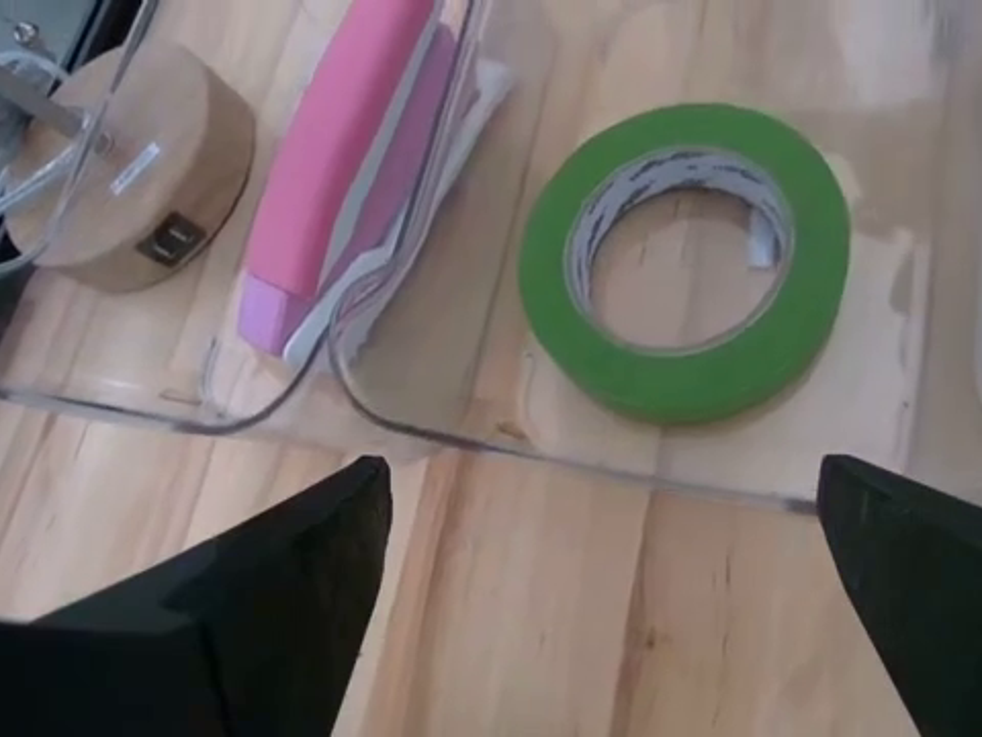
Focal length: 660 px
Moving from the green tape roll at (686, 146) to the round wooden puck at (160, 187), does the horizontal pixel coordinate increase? no
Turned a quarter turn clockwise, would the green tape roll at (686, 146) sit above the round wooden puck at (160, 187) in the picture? no
